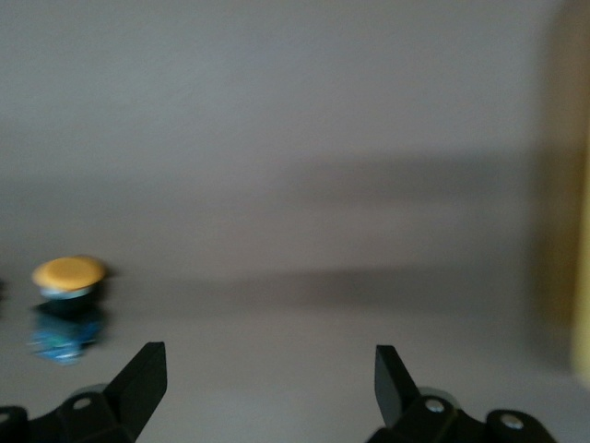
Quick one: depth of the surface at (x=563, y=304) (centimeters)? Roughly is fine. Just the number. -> 25
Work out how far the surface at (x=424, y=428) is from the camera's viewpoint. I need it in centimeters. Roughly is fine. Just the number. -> 9
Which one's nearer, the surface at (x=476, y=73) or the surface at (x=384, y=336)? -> surface at (x=476, y=73)
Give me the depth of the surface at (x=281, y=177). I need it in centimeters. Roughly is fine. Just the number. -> 25
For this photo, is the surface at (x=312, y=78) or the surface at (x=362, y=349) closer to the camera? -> surface at (x=312, y=78)
